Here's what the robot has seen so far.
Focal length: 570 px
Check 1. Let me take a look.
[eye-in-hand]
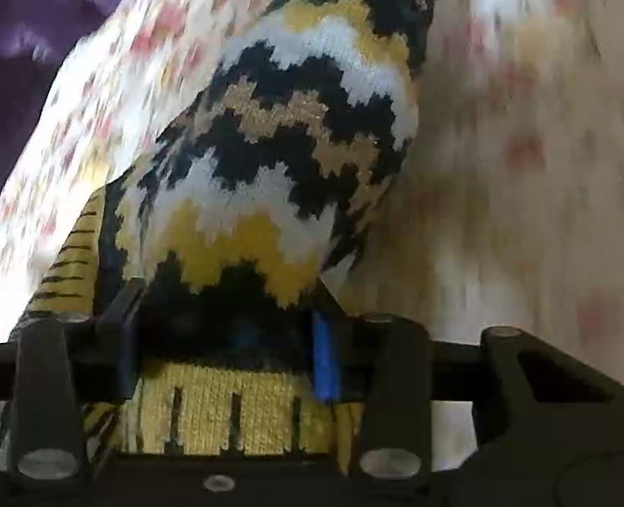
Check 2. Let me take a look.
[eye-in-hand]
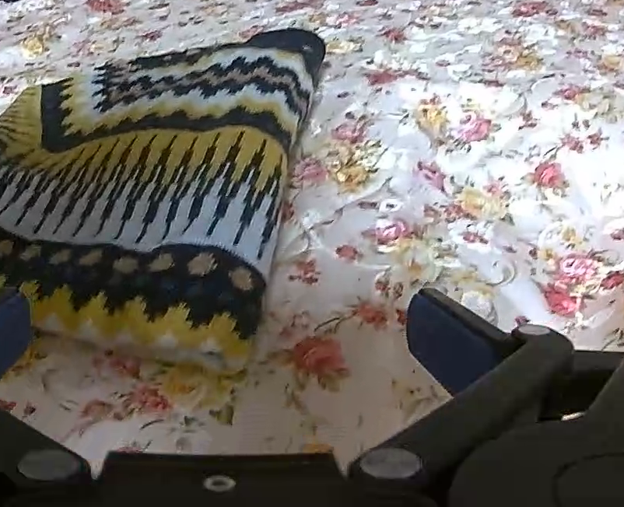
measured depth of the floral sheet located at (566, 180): 0.331 meters
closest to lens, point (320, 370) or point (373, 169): point (320, 370)
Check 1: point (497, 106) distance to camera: 0.177 meters
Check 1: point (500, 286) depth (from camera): 0.158 meters
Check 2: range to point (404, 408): 0.206 meters
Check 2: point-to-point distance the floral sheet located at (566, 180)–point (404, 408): 0.199 meters
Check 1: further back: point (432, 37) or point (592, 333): point (432, 37)
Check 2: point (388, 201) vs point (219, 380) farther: point (388, 201)
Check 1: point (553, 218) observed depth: 0.153 meters
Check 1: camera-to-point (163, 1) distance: 0.411 meters
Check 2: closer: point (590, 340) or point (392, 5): point (590, 340)
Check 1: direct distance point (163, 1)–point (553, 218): 0.368 meters
